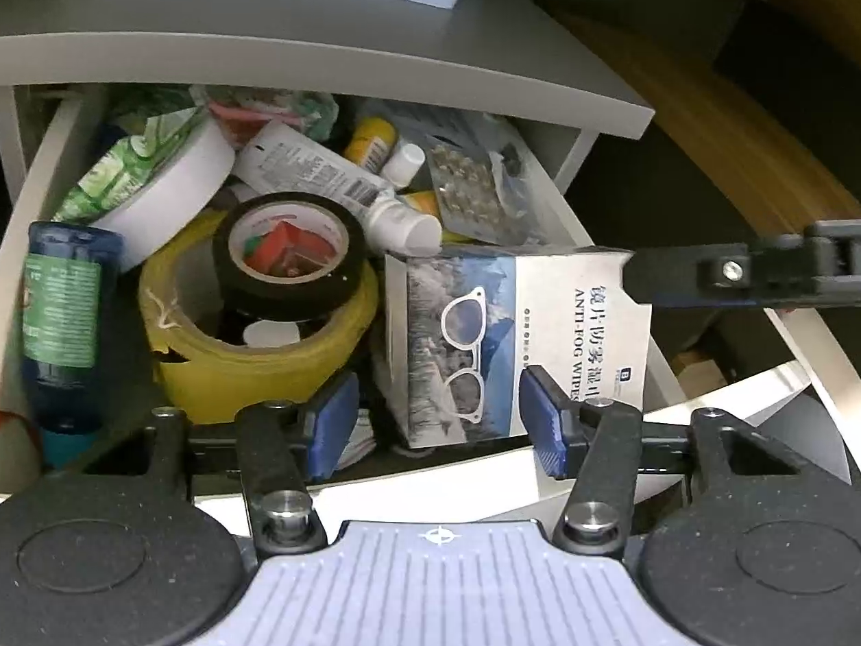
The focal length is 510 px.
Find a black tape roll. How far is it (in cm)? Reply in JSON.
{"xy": [249, 291], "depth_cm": 19.8}
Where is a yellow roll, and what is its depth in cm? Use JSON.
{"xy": [219, 378], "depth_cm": 18.3}
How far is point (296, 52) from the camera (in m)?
0.210
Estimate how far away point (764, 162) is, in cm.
44.9
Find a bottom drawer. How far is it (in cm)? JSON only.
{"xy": [67, 162], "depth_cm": 22.1}
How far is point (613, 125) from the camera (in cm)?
30.6
